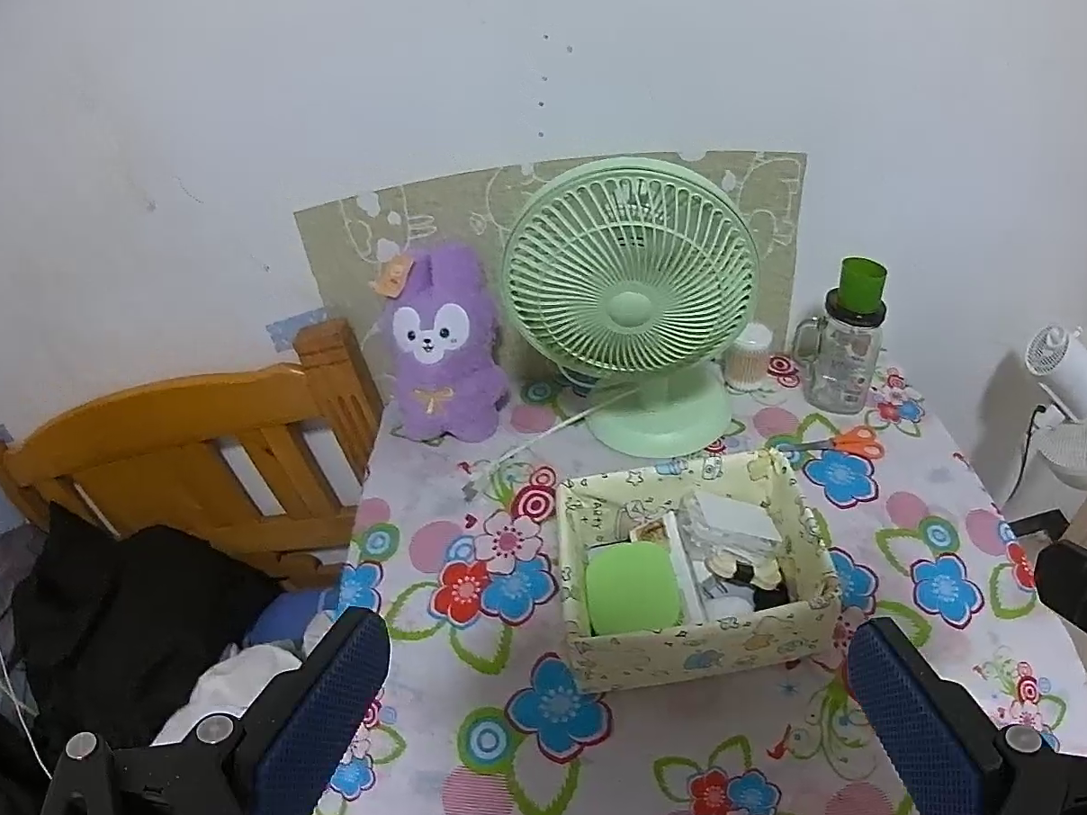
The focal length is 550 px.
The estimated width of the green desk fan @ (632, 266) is 21.2 cm.
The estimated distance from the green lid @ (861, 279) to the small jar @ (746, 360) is 17.8 cm.
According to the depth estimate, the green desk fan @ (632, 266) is 40.0 cm from the camera.
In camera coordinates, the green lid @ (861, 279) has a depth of 52.3 cm.
